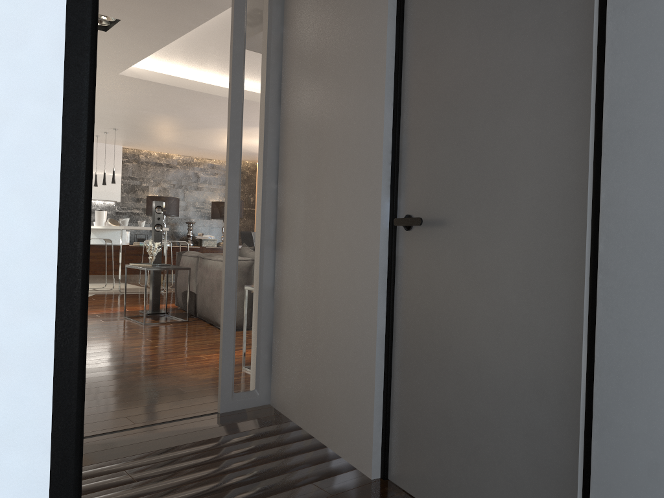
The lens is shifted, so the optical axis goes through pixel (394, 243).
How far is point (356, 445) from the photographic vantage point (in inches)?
88.3

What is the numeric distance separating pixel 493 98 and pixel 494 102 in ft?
0.04

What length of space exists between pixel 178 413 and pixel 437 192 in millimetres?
1840

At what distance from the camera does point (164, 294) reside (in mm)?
8605

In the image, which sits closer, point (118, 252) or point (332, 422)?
point (332, 422)

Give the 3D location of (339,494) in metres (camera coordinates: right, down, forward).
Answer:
(-0.19, 0.88, 2.00)

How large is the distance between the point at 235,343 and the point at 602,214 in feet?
7.49

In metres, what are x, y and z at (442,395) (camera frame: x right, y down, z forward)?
(0.16, 0.50, 1.87)

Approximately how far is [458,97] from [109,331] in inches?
178

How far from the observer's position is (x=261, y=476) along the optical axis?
2.13 meters

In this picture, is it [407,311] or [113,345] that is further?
[113,345]

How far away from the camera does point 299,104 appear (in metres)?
2.83

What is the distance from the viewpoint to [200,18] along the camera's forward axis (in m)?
4.22

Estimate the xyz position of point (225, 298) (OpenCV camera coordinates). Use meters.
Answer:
(-0.85, 0.28, 2.88)

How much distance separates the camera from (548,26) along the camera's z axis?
1.53 meters

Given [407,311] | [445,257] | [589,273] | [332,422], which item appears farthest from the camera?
[332,422]

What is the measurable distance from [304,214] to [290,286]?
15.2 inches

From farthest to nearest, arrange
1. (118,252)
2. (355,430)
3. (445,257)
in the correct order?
(118,252), (355,430), (445,257)

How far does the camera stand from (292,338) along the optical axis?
281 centimetres

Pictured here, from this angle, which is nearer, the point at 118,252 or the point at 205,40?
the point at 205,40

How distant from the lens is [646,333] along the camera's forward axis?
1.00 metres

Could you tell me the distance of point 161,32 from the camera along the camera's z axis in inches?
179

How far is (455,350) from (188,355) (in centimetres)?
300
